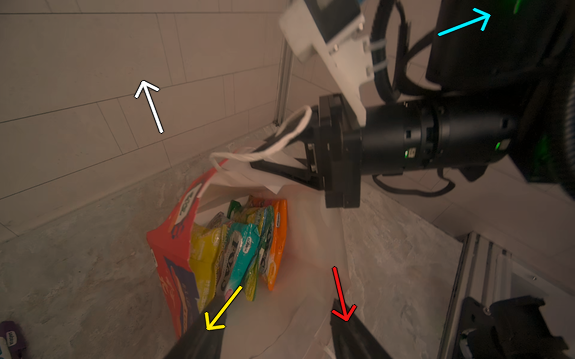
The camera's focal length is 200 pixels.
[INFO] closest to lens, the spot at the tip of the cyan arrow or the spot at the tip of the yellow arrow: spot at the tip of the yellow arrow
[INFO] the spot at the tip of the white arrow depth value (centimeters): 45
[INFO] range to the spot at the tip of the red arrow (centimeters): 8
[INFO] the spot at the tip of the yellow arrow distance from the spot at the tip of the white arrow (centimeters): 55
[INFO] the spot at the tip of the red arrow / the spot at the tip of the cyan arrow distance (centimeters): 17
